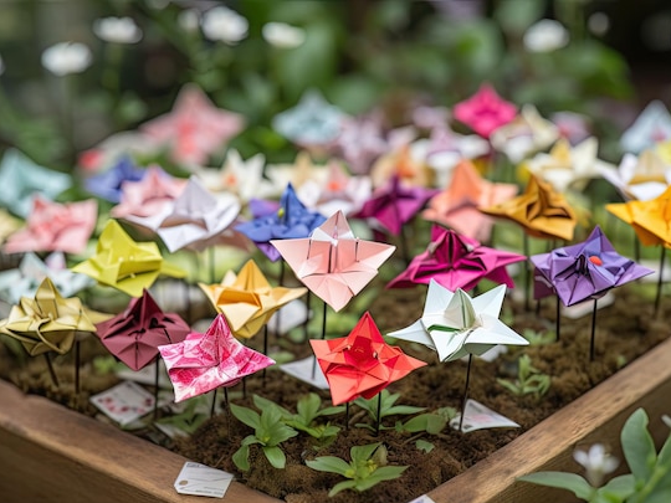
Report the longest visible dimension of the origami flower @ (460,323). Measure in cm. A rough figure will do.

About 7cm.

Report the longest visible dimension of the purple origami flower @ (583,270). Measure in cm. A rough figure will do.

About 6cm.

